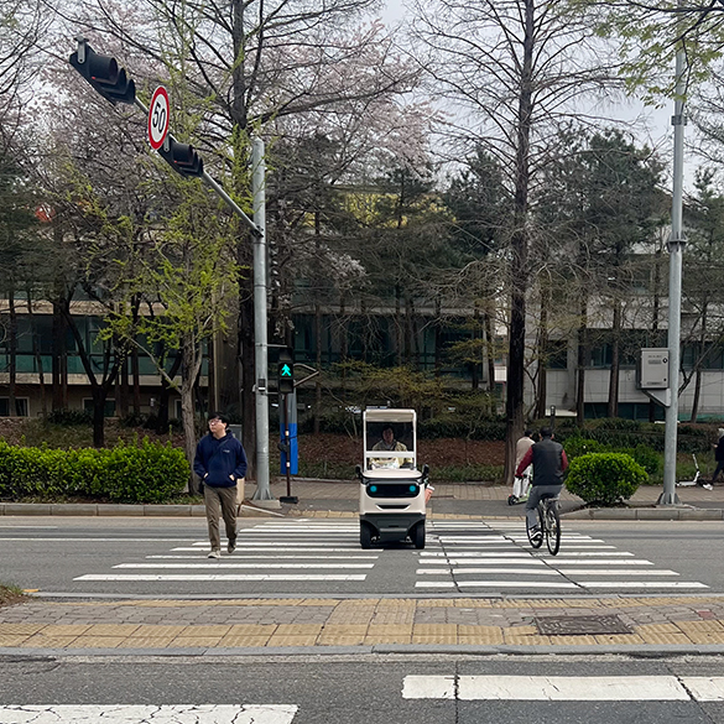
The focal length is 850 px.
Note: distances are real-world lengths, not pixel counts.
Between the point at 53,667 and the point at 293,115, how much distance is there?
2010 cm

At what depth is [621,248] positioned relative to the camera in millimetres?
32734

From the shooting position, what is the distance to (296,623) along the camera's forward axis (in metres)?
7.12

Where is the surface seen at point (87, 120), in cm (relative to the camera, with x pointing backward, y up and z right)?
(-2348, 667, -760)

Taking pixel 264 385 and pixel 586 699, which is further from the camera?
pixel 264 385

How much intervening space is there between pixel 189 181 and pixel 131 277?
3325 mm

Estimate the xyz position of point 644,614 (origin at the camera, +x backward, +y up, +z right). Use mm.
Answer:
(-7467, -2229, 2491)

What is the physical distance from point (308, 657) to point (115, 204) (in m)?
18.2

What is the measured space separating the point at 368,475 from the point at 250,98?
13748 mm

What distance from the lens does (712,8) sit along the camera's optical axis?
8.69 metres

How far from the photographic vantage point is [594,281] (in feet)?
76.2

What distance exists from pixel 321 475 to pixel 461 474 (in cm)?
482

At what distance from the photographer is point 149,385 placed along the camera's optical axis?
161 feet

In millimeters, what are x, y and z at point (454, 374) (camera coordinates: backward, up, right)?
(-43056, -630, 4717)

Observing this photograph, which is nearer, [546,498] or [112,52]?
[546,498]

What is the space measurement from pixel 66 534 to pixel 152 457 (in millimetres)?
4627

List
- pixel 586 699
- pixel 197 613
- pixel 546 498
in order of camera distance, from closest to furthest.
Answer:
1. pixel 586 699
2. pixel 197 613
3. pixel 546 498

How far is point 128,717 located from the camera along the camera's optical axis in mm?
4998

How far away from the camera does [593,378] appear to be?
163 ft

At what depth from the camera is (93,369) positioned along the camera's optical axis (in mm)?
46447

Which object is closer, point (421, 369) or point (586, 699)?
point (586, 699)

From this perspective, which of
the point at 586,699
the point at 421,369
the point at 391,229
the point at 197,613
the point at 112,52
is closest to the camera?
the point at 586,699

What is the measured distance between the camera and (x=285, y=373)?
784 inches
